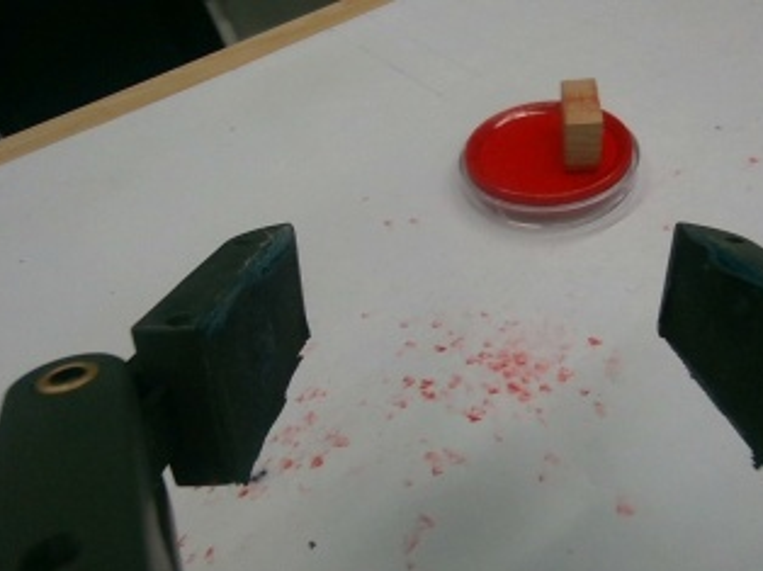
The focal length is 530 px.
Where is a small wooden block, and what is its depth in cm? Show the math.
Location: (579, 93)
Opposite edges: (581, 81), (581, 168)
Size in the image = 168 − 81 = 87 px
True size ≈ 3.8 cm
Distance = focal length × true size ÷ size in the image = 530 × 3.8 ÷ 87 = 23.1 cm
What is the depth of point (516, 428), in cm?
16.6
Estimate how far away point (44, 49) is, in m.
1.329
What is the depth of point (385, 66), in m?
0.341
